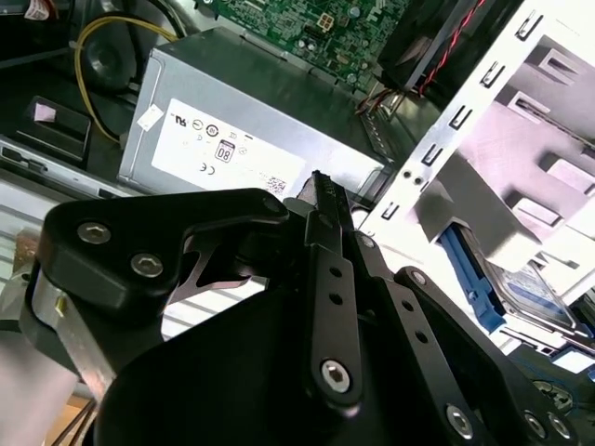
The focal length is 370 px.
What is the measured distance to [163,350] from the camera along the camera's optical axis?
63 mm

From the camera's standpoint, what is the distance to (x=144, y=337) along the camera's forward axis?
72 mm

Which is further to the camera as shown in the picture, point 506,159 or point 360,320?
point 506,159

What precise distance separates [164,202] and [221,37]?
0.23 metres

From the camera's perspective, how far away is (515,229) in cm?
24.1

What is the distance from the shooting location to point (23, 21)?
0.25 metres

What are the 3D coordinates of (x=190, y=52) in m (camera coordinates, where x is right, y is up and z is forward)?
(-0.058, 0.092, 0.199)

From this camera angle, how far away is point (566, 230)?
0.40 metres

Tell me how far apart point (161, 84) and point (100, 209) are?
0.13 m

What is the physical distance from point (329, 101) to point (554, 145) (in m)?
0.23

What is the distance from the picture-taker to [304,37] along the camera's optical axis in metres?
0.30

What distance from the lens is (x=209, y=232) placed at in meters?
0.10

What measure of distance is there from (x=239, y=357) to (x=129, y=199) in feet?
0.16

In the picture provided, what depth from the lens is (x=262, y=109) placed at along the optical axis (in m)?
0.19

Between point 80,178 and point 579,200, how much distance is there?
444mm

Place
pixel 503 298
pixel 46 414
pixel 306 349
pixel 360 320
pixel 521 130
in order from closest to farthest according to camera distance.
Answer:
1. pixel 306 349
2. pixel 360 320
3. pixel 503 298
4. pixel 521 130
5. pixel 46 414

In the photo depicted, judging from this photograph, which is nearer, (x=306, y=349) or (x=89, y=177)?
(x=306, y=349)

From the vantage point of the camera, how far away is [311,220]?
0.384 feet

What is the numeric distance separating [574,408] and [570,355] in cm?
222.0

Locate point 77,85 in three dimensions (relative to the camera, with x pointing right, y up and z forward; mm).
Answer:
(-194, 120, 323)

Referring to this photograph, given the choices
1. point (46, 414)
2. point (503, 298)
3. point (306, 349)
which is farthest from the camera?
point (46, 414)

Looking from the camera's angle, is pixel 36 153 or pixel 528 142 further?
pixel 528 142

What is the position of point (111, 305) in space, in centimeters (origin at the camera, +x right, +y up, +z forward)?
(-3.5, -1.6, 7.0)
